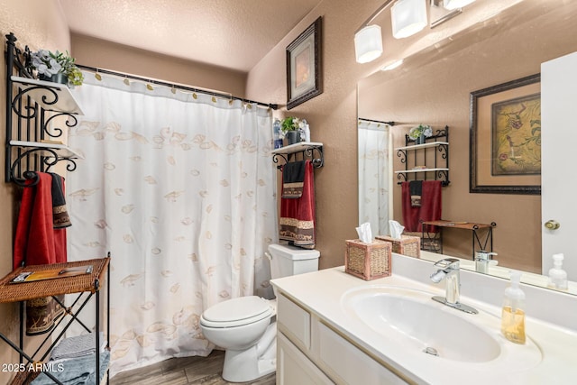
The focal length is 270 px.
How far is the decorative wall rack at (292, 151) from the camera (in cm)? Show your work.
Edges: (271, 154), (323, 155)
Real span ~ 38.1 cm
Span in pixels = sqrt((323 - 271)**2 + (155 - 154)**2) = 52 px
Depth = focal length * real span / span in pixels = 270 * 38.1 / 52 = 197.8 cm
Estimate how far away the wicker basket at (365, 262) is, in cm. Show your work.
Edges: (344, 259), (391, 259)
Real span ~ 21.9 cm
Span in pixels = 391 - 344 = 47 px
Depth = focal length * real span / span in pixels = 270 * 21.9 / 47 = 125.8 cm
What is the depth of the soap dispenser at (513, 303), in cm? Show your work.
Edges: (513, 272), (513, 342)
Real span ~ 19.5 cm
Span in pixels = 342 - 272 = 70 px
Depth = focal length * real span / span in pixels = 270 * 19.5 / 70 = 75.2 cm
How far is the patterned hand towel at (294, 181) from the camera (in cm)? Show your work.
Edges: (294, 161), (292, 198)
Real span ~ 27.8 cm
Span in pixels = sqrt((294 - 292)**2 + (198 - 161)**2) = 37 px
Depth = focal length * real span / span in pixels = 270 * 27.8 / 37 = 202.9 cm
